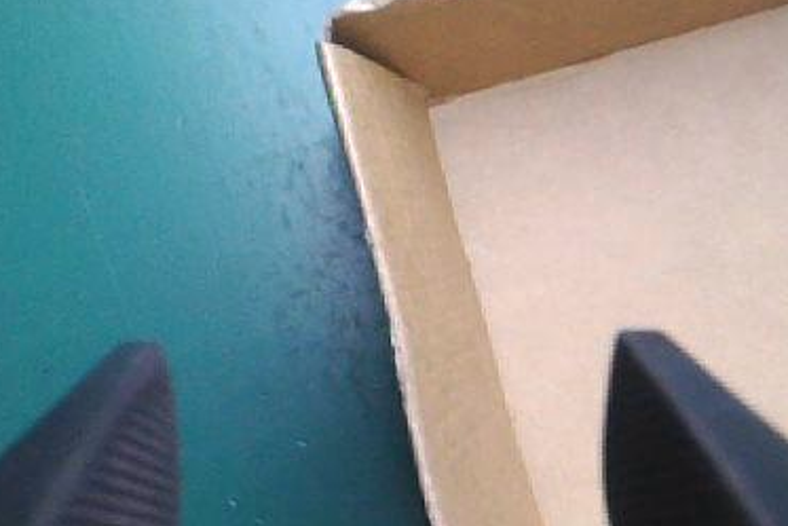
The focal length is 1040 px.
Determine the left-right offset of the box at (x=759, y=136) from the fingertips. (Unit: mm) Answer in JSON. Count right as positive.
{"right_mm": 135}
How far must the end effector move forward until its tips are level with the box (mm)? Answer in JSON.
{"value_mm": 247}
